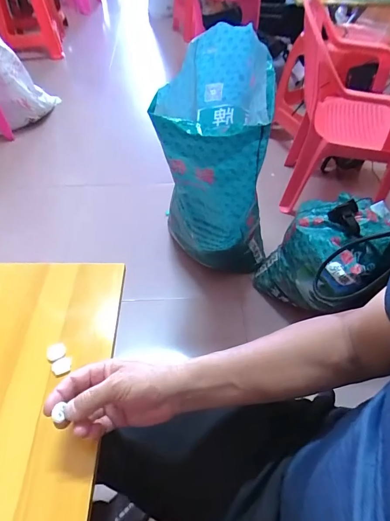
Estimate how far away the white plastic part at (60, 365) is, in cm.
45.5
